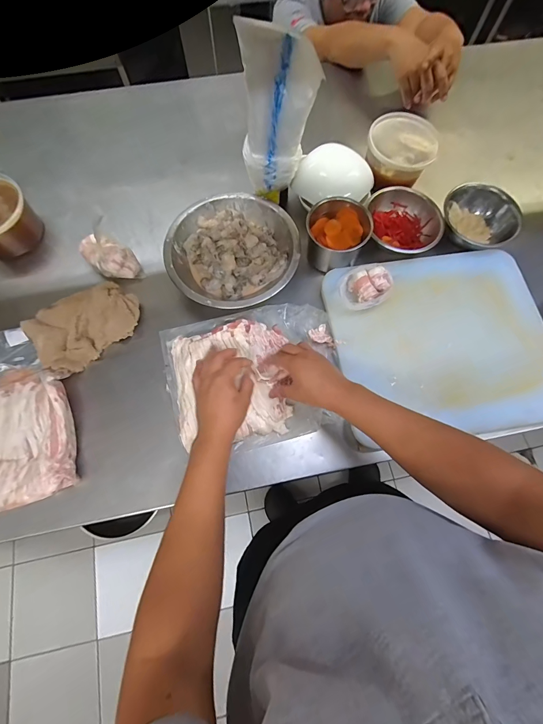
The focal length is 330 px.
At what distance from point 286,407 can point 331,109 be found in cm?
86.8

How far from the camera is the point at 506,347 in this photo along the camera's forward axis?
2.007 ft

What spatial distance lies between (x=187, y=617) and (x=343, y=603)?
0.166 m

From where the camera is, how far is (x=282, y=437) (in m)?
0.567

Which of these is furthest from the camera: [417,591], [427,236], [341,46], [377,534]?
[341,46]

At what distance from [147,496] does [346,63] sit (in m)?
1.167

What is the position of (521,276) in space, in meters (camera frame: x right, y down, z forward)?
(0.486, -0.167, 0.641)

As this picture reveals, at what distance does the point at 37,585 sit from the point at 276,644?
5.227 feet

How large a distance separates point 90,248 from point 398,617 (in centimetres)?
71.9

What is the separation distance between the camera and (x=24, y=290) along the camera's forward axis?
70.4 cm

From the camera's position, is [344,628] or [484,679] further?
[344,628]

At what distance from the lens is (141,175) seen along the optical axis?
2.590 ft

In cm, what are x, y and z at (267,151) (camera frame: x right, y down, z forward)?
(-0.7, -36.5, 57.0)

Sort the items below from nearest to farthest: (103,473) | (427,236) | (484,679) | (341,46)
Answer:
(484,679), (103,473), (427,236), (341,46)

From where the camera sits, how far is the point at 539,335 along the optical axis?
60.8 centimetres

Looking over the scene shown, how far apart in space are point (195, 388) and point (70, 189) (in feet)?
1.984

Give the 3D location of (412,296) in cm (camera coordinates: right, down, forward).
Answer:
(26.4, -12.3, 61.8)

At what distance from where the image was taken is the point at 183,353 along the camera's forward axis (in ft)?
1.914

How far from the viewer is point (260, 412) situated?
1.832 feet

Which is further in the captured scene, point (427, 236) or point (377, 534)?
point (427, 236)

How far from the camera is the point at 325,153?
0.671m

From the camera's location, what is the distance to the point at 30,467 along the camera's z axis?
0.530m

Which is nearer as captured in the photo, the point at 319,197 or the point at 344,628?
the point at 344,628
